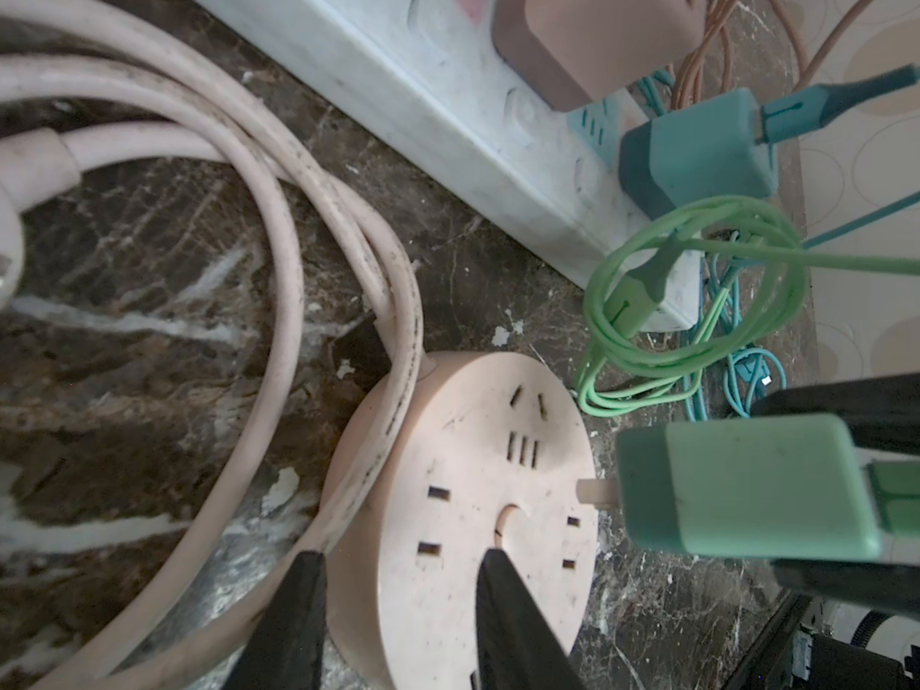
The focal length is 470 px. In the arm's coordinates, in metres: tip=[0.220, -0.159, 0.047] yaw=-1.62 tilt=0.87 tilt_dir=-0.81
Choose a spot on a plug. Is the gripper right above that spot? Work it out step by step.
Plug: pixel (698, 153)
Spot straight below the gripper: (337, 552)
Offset right in the image ≈ 0.128 m
Offset up in the image ≈ 0.114 m
Image right, in the arm's axes = (cos(yaw), sin(yaw)) = (cos(-1.62), sin(-1.62)) = (-0.049, -0.999)
Image up, in the arm's axes = (-sin(yaw), cos(yaw)) = (0.999, -0.049)
Move = offset right × image right + offset up × image up = 0.128 × (-0.049, -0.999) + 0.114 × (0.999, -0.049) = (0.108, -0.133) m
New position = tip + move = (0.220, -0.159) + (0.108, -0.133) = (0.328, -0.292) m
Length of the move = √(0.108² + (-0.133)²) = 0.171 m
Lined up (within 0.02 m)? 0.171 ≥ 0.02, so no
